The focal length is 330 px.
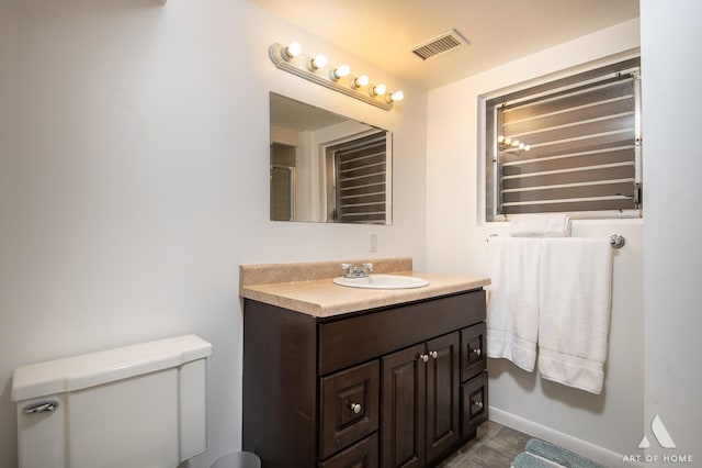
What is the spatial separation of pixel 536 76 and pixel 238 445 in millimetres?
2501

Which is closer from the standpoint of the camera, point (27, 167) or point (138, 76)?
point (27, 167)

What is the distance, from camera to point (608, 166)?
1753 mm

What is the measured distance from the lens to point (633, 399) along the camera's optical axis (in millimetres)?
1613

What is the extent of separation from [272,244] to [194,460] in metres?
0.95

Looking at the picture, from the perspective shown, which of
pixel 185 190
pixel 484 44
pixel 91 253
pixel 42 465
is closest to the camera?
pixel 42 465

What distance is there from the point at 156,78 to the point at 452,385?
1859mm

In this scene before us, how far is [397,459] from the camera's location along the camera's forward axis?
1346 millimetres

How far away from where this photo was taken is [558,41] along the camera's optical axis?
6.01 ft

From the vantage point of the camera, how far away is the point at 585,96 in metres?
1.85

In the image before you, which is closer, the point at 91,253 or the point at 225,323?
the point at 91,253

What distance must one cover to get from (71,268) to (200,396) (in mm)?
605

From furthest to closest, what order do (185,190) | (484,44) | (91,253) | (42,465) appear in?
1. (484,44)
2. (185,190)
3. (91,253)
4. (42,465)

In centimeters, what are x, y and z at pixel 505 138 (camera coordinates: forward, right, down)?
(215, 100, -61)

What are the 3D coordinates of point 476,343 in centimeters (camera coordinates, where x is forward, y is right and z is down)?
(181, 68, 59)

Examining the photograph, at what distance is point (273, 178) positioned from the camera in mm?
1623

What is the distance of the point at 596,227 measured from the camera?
171cm

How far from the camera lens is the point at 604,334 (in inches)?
63.9

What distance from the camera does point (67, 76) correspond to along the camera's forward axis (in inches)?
43.3

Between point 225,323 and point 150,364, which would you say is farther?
point 225,323

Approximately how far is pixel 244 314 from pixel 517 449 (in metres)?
1.60

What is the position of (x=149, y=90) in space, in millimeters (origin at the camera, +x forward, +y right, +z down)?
(1266, -765, -544)

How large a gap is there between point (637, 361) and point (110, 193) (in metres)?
2.39
